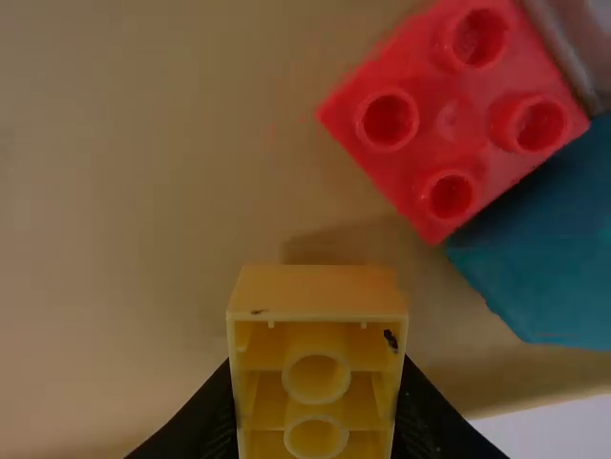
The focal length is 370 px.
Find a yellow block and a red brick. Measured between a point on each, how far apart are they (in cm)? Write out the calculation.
Yellow block: at (317, 297), depth ≈ 7.0 cm
Red brick: at (458, 115), depth ≈ 5.7 cm
Offset across the image ≈ 3.7 cm
Depth offset = 7.0 - 5.7 = 1.3 cm
Distance = sqrt(offset across the image^2 + depth offset^2) = sqrt(3.7^2 + 1.3^2) = 3.9 cm
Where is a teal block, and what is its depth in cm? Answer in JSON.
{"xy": [544, 249], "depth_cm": 6.2}
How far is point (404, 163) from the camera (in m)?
0.061
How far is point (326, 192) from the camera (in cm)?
8.4
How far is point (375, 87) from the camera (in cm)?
5.8
